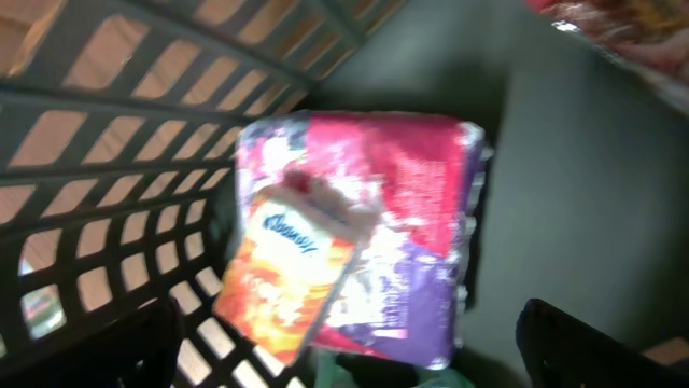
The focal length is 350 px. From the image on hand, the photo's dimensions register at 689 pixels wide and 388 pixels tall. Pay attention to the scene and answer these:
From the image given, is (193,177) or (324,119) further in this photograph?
(193,177)

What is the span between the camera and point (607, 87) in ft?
0.605

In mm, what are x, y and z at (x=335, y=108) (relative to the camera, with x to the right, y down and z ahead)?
(-8, -55, 223)

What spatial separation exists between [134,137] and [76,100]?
3.3 centimetres

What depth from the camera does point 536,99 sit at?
0.195 metres

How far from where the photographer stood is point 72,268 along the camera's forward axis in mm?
171

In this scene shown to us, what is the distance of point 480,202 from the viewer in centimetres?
21.3

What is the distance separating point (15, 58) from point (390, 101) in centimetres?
16.9

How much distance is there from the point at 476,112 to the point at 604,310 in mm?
138

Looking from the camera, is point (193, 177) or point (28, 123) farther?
point (193, 177)

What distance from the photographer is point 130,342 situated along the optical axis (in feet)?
0.250

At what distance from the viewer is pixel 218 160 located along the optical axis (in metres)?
0.210

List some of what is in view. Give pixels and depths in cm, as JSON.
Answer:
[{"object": "orange Kleenex packet", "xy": [286, 274], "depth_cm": 16.3}, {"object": "red-and-purple pack", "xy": [409, 205], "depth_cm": 16.8}]

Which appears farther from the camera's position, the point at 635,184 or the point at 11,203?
the point at 635,184

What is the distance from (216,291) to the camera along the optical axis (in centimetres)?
24.6

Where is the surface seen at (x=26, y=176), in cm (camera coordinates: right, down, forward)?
(-11.0, -0.6, 11.9)

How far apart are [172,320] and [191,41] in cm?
9.0

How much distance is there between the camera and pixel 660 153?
0.182 metres
